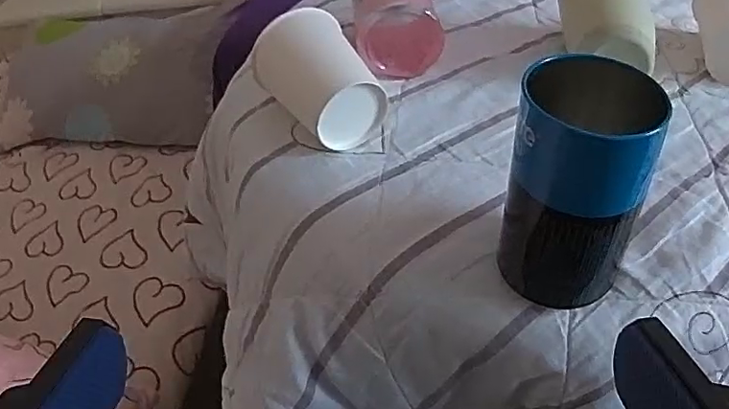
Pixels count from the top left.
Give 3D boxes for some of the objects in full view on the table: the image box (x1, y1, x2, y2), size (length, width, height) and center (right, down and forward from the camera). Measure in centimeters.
blue black tumbler: [498, 54, 671, 309], [6.5, 6.3, 10.5], [10.0, -0.4, 26.1] cm

